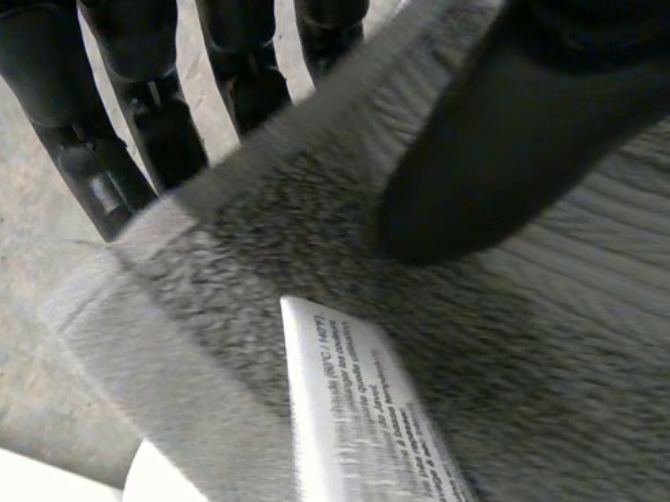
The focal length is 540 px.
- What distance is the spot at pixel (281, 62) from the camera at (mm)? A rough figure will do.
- 546 mm.
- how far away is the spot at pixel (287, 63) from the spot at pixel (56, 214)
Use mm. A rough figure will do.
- 268 mm.
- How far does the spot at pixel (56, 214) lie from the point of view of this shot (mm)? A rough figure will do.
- 491 mm.
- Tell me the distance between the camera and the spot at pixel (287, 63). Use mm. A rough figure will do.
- 548 mm.
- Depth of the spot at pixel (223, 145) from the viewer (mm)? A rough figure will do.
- 538 mm.
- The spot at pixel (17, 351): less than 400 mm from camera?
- No.
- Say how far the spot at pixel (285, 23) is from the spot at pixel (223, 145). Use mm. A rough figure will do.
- 134 mm.
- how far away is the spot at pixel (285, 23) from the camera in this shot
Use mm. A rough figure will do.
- 540 mm.
